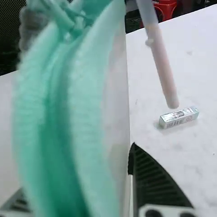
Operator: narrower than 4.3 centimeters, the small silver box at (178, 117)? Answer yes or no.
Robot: yes
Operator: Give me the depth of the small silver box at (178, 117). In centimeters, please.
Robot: Depth: 30.8 centimeters.
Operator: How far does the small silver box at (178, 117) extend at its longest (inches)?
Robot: I'd put the small silver box at (178, 117) at 2.5 inches.
